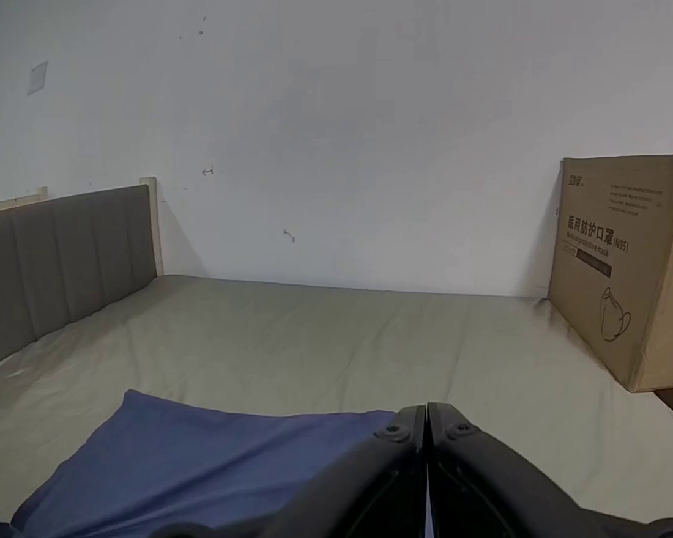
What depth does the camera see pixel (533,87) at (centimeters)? 87.8
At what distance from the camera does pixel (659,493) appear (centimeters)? 26.3
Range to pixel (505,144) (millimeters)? 955
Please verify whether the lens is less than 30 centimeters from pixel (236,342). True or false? false
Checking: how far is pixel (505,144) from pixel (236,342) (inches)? 37.7
